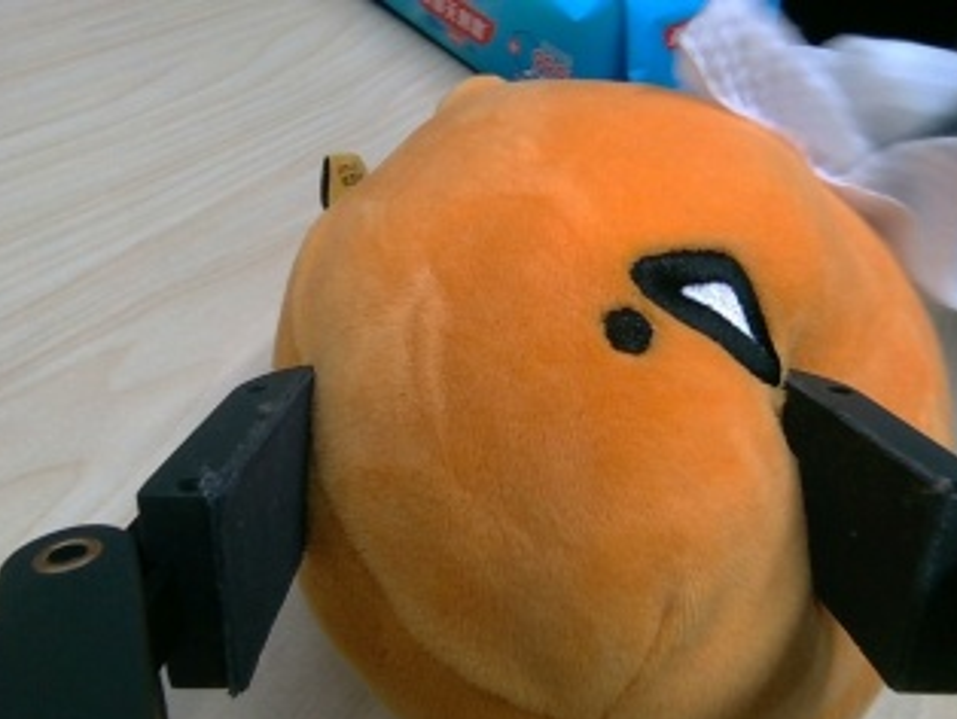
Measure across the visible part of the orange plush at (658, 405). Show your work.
Physical size ≈ 9.1 cm
Endpoints: (315, 405), (946, 405)
Size in pixels = 946 - 315 = 631 px
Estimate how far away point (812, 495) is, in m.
0.08
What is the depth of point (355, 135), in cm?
26.6
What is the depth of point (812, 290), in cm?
8.8
